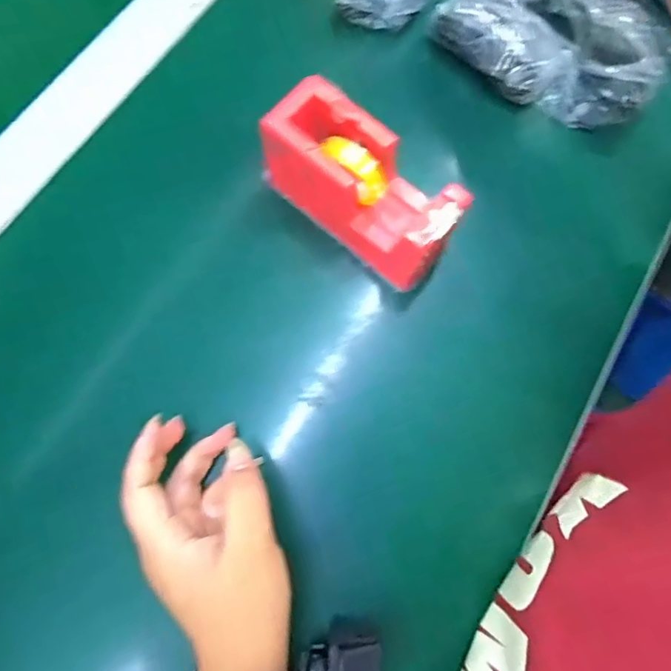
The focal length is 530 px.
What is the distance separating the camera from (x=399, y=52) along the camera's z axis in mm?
416

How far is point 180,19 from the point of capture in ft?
1.375

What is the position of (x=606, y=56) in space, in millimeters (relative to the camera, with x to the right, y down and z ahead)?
(202, -208, 367)

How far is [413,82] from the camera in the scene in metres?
0.425

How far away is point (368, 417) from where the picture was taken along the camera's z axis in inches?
15.31

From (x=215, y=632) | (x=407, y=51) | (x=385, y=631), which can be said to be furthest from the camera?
(x=407, y=51)

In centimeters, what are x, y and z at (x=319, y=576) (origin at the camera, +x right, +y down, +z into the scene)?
(-0.9, 15.1, 35.5)

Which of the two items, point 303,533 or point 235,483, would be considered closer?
point 235,483

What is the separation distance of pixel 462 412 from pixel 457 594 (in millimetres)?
115

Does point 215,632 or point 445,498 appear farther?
point 445,498

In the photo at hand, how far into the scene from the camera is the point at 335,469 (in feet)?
1.241

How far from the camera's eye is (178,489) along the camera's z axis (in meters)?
0.313

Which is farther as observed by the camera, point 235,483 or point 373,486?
point 373,486

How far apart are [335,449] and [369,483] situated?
1.30 inches

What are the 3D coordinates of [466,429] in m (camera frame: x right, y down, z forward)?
(0.094, 0.065, 0.384)

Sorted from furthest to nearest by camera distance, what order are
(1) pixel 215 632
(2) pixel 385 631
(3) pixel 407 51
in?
(3) pixel 407 51 > (2) pixel 385 631 > (1) pixel 215 632

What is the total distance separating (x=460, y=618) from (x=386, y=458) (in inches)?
4.21

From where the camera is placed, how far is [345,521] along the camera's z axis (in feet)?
1.216

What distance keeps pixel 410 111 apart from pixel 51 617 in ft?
1.799

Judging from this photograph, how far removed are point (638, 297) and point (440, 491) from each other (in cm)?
19.5

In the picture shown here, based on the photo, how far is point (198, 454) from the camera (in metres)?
0.324

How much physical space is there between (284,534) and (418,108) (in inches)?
13.59

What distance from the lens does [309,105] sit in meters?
0.305
